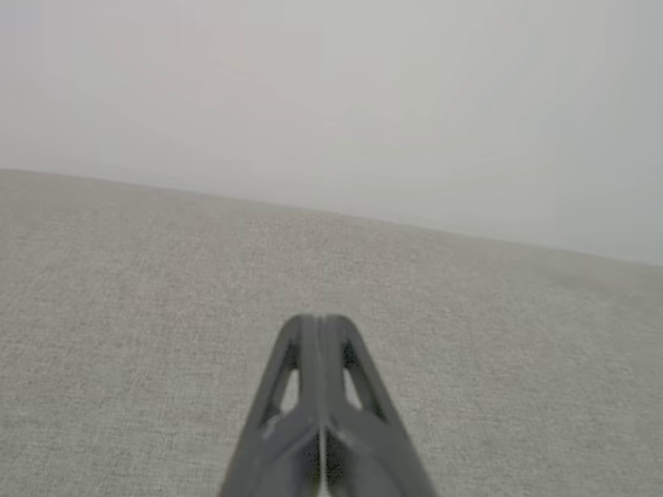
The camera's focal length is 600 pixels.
> Give the depth of the spot at (237, 161) relative to the camera.
1: 69.9 centimeters
2: 130.6 centimeters
1
> Does the spot at (463, 441) lie beyond 16 centimeters of the camera?
1: Yes
2: No
1
> From where this photo was taken, how far away is the spot at (641, 144)?
1: 40.5 centimeters
2: 72.0 centimeters
2
> What's the depth to the spot at (540, 427)?
1: 58.0 centimeters
2: 31.1 centimeters
2
